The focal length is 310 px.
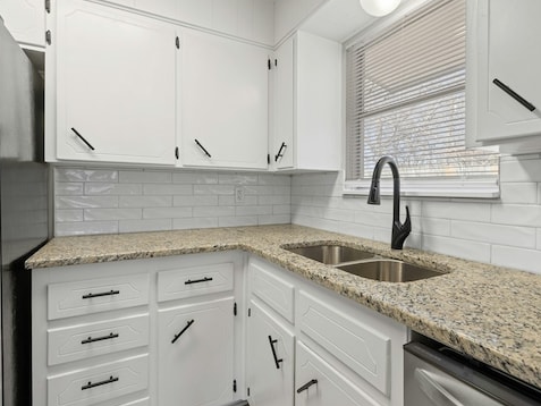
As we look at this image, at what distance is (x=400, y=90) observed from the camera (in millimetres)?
1602

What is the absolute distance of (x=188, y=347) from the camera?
1616mm

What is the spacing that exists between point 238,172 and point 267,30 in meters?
1.02

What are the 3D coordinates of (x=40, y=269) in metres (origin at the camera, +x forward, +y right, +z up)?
(1.37, -0.93, -0.27)

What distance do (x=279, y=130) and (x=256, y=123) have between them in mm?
179

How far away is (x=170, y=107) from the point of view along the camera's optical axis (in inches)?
73.9

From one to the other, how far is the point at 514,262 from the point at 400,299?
0.62 metres

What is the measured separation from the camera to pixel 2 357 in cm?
116

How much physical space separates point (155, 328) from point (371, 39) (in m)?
1.96

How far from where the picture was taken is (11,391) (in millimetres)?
1262

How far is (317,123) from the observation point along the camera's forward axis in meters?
1.95

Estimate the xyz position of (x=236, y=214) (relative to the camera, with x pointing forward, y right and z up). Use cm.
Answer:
(238, -24, -9)

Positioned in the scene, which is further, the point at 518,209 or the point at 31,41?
the point at 31,41

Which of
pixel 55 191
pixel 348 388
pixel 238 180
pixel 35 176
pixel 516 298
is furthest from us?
pixel 238 180

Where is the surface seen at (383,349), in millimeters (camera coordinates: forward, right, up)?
(795, 300, -385)

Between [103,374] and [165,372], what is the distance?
26 centimetres

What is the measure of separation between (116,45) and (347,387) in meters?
1.95

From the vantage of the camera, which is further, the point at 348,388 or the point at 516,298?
the point at 348,388

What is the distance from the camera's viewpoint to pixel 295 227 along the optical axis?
2.35 meters

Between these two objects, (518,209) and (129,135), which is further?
(129,135)

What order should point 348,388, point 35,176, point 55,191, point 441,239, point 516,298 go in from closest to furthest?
point 516,298 → point 348,388 → point 441,239 → point 35,176 → point 55,191

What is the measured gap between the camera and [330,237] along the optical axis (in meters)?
1.83

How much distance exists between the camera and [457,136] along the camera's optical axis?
1.31 m
